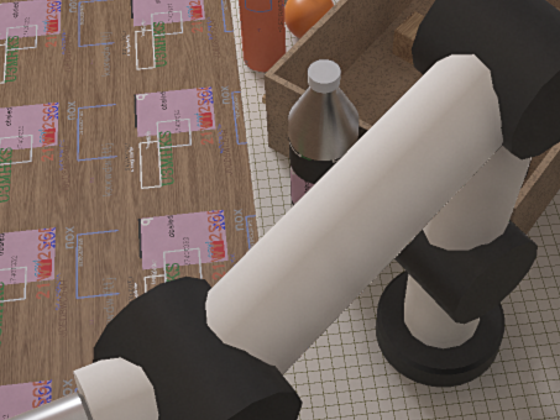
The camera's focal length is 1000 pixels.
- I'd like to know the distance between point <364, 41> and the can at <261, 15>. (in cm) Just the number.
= 14.6
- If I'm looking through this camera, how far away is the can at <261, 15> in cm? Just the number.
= 114.3
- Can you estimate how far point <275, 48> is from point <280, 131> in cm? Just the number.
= 12.8
